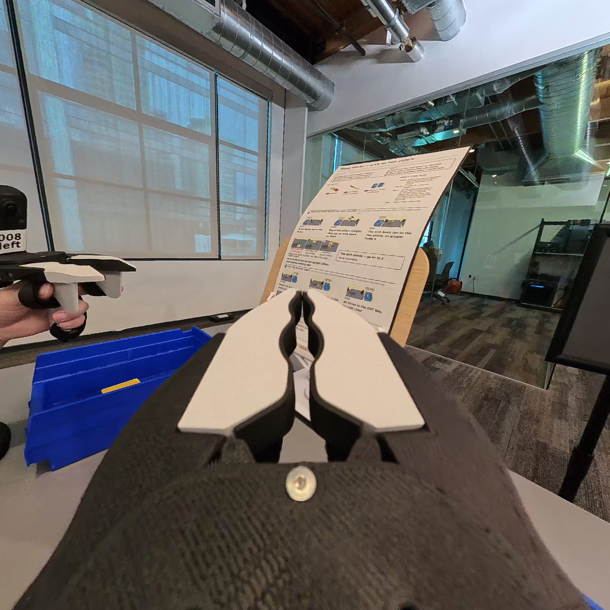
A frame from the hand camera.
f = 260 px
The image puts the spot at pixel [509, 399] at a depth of one hundred ninety-one centimetres.
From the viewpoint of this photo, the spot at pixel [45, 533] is twenty-eight centimetres away.
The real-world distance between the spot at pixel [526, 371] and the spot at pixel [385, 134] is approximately three hundred seventy-two centimetres.
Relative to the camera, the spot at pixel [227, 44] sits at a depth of two hundred twenty-five centimetres.
